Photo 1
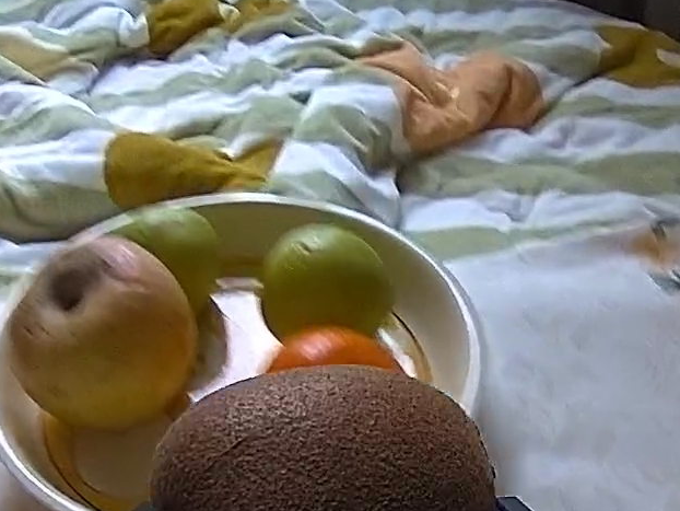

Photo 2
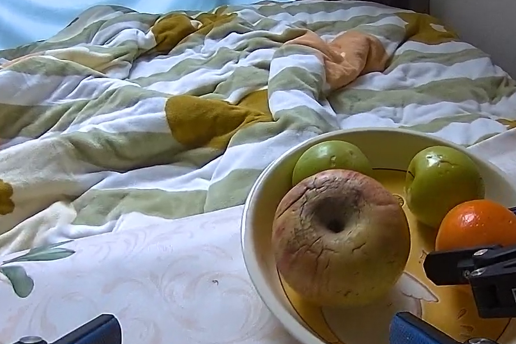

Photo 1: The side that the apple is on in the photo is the left.
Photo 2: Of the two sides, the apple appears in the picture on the right.
